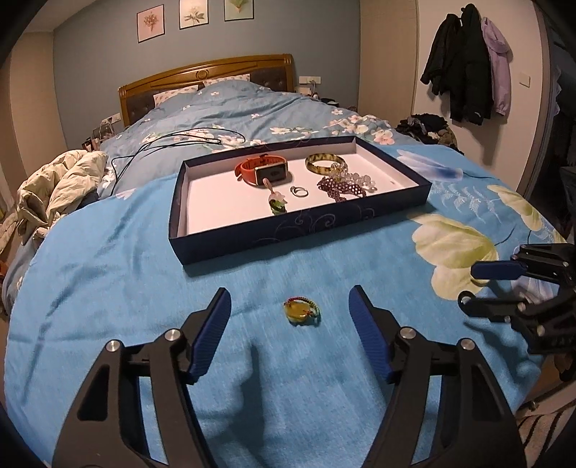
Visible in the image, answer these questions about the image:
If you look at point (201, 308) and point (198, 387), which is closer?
point (198, 387)

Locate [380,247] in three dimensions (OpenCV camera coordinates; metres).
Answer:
(0.087, 0.014, 0.197)

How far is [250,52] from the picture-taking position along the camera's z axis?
1658 mm

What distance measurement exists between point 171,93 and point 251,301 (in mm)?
2202

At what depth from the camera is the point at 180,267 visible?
182 mm

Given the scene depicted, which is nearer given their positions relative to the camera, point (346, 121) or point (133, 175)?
point (133, 175)

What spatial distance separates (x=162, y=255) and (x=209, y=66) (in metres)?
2.248

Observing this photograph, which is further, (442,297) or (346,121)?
(346,121)

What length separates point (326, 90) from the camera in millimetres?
2152

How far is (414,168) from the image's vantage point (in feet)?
1.091

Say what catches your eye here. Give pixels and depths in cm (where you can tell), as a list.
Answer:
- bed [108, 287]: 15.6 cm
- green-and-gold bangle [326, 163]
- yellow stone ring [301, 312]
- orange watch [263, 170]: 27.1 cm
- dark blue tray [298, 230]: 20.3 cm
- small silver ring [299, 191]

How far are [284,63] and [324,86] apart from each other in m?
0.562

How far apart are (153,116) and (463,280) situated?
80.00 inches

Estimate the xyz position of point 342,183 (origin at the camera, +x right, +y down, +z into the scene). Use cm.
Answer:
(6.7, -6.2, 26.8)

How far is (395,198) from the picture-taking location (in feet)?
0.730

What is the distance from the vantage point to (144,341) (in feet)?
0.407

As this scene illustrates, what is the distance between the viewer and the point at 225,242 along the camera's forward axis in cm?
18.4

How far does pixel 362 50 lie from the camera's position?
1805mm
